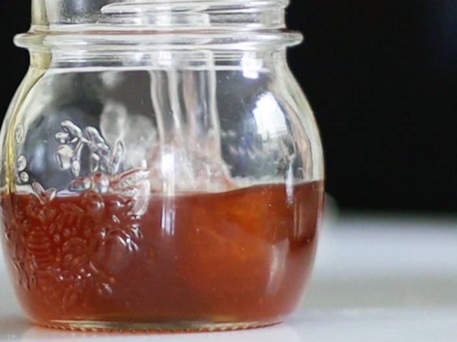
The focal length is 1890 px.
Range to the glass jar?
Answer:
42.4 cm
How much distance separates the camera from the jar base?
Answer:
41.6 cm
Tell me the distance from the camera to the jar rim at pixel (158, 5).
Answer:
42.9 cm
